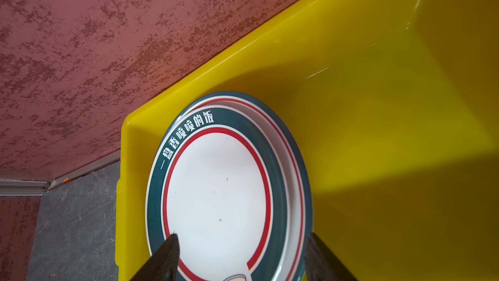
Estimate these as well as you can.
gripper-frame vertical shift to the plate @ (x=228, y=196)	3.4 cm down.
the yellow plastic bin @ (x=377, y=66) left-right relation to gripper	Right.
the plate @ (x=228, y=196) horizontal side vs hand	Left.
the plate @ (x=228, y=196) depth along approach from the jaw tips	7.4 cm.
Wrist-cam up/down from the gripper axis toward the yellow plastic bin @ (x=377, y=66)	Up.
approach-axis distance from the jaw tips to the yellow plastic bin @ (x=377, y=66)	15.2 cm.
